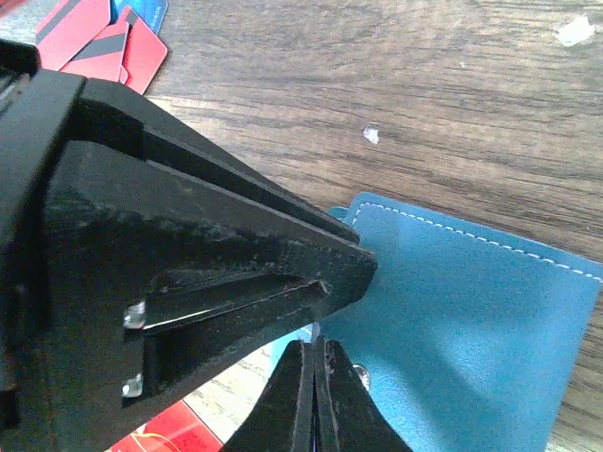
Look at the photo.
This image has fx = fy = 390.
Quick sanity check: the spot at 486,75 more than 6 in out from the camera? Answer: No.
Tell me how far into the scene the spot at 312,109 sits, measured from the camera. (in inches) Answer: Looks like 5.9 in.
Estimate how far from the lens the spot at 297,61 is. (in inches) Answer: The depth is 6.1 in.
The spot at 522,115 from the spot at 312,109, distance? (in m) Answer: That's roughly 0.073 m.
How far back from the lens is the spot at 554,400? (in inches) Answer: 3.3 in.
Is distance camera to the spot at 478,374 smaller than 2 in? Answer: No.
